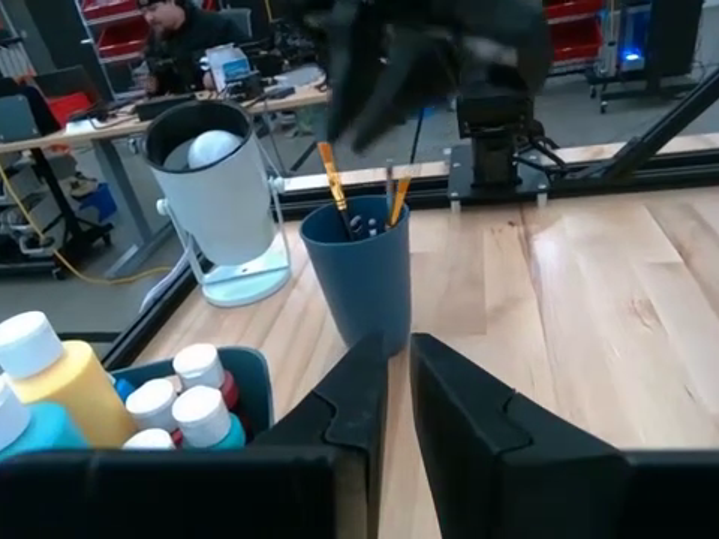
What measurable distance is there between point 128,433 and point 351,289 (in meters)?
0.179

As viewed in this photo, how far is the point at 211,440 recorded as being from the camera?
258mm

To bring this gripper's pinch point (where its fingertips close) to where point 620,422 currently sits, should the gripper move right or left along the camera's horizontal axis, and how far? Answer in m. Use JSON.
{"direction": "right", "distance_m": 0.165}

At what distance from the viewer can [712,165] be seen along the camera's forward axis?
581 millimetres

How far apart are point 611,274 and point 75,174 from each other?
3.209 m

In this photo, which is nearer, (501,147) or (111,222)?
(501,147)

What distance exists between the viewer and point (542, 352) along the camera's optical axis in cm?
39.0

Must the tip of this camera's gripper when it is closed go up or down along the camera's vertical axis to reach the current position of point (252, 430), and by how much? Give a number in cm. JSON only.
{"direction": "down", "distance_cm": 8.8}

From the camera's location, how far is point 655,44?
332.5cm

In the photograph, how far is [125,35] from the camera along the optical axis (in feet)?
14.017

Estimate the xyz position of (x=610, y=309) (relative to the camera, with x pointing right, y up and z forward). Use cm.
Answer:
(21.7, -3.4, 42.0)

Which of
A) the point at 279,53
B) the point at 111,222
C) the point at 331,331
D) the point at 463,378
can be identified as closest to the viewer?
the point at 463,378

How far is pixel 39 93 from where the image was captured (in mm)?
2202

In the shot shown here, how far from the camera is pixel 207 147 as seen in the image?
46.2 cm

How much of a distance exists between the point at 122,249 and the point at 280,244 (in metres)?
2.658

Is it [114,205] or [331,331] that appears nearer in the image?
[331,331]

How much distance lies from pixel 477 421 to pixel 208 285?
0.529 m

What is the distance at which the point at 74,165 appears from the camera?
2848 mm

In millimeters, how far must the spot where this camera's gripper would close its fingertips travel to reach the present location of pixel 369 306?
272

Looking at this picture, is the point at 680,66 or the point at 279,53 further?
the point at 680,66

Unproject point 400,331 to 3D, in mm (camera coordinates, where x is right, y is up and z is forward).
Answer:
(35, -53, 411)

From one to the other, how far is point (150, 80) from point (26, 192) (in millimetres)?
872

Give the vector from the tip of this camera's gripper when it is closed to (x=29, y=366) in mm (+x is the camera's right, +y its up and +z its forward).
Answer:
(-170, -27, 122)

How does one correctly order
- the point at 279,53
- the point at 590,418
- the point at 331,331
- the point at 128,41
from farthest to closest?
the point at 128,41, the point at 279,53, the point at 331,331, the point at 590,418

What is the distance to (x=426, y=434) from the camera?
89 millimetres

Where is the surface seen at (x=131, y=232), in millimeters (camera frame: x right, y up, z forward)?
(-1439, 231, 3027)

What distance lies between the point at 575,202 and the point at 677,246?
0.138 m
